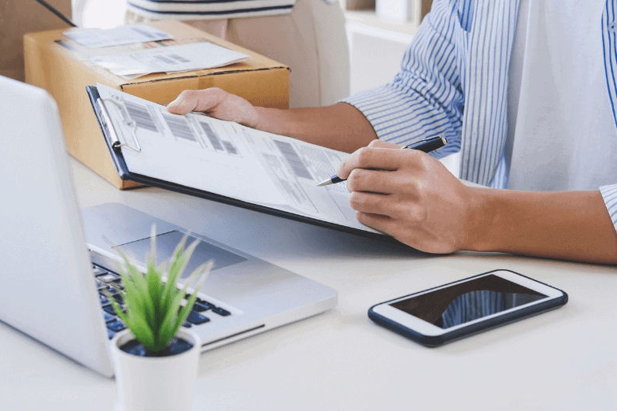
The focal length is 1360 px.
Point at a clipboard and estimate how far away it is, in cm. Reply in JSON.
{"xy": [130, 147], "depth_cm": 108.9}
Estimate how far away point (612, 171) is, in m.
1.284
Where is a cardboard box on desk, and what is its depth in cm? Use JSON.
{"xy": [158, 87], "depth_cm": 126.5}
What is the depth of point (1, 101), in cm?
87.7
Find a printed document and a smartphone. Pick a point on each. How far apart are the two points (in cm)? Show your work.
Printed document: pixel (230, 159), depth ≈ 114.1 cm
Smartphone: pixel (467, 307), depth ≈ 99.9 cm
Gap across the image ≈ 20.4 cm
Depth gap = 114.1 − 99.9 = 14.2 cm
Straight-line distance = √(gap across the image² + depth gap²) = √(20.4² + 14.2²) = 24.9 cm
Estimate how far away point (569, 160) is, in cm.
132.6
